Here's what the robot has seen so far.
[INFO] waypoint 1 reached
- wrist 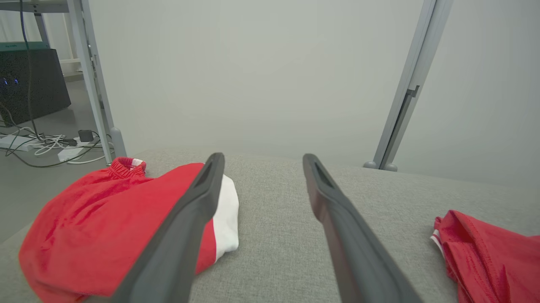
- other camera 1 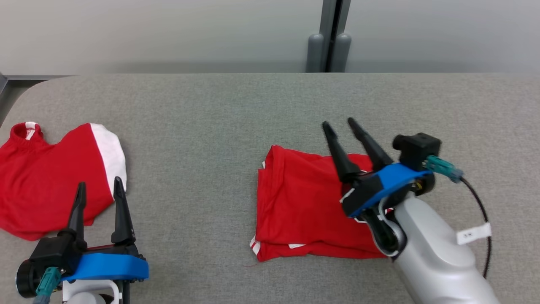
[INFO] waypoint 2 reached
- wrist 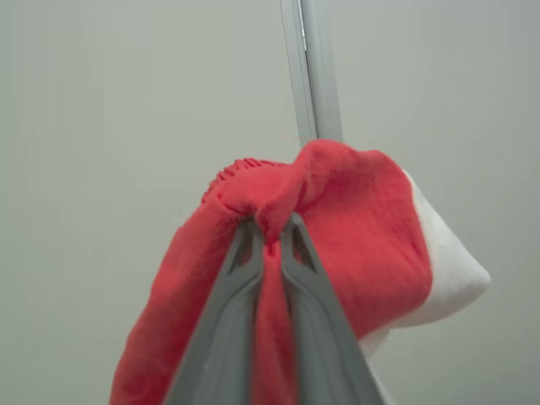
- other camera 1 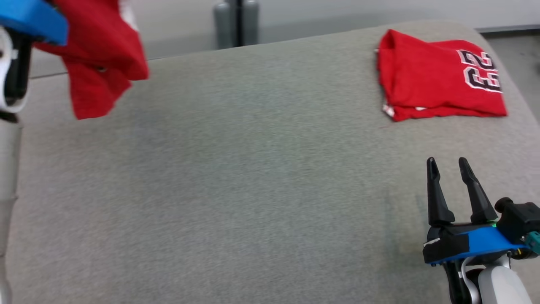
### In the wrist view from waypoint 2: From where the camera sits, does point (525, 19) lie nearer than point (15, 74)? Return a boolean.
false

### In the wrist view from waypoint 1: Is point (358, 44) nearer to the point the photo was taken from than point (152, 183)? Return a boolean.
false

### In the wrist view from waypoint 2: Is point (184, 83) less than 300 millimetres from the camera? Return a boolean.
false

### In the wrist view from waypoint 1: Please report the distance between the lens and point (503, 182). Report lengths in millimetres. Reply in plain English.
Point (503, 182) sits about 665 millimetres away.

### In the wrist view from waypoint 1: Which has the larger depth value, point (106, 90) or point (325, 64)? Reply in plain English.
Point (106, 90) is farther.

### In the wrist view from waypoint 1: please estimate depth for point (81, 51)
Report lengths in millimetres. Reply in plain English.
Roughly 782 millimetres from the viewpoint.

